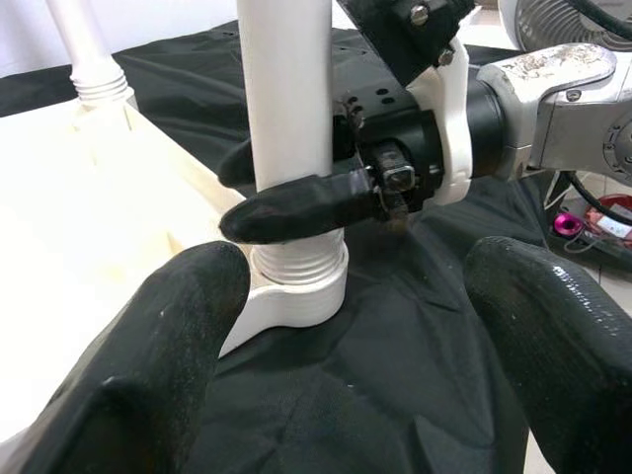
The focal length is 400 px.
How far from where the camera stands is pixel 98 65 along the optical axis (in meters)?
0.308

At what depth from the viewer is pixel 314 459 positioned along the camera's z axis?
0.158 meters

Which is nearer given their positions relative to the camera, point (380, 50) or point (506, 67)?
point (380, 50)

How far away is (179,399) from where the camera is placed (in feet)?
0.209

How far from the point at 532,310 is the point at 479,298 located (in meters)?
0.022

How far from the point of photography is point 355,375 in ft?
0.608

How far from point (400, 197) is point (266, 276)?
0.256 feet

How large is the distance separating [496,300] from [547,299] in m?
0.016

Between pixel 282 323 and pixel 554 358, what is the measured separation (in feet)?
0.510

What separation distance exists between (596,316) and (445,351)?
0.139m

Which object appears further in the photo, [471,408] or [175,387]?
[471,408]

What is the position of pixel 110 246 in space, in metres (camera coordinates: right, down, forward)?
(-0.134, 0.006, 0.257)

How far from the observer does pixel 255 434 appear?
0.165m

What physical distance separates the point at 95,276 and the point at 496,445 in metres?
0.226

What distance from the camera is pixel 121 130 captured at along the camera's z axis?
328mm

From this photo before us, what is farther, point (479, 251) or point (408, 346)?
point (408, 346)

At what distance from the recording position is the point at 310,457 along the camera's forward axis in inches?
6.24

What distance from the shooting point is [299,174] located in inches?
6.88

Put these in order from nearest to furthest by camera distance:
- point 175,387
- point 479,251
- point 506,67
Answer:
point 175,387 < point 479,251 < point 506,67

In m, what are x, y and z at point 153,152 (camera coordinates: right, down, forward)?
(-0.135, -0.069, 0.326)

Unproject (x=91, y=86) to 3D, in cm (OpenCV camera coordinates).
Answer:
(-17.7, -11.7, 31.0)

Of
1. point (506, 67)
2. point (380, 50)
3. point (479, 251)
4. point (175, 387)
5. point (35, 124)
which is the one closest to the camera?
point (175, 387)

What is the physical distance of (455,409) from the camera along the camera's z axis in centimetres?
17.1
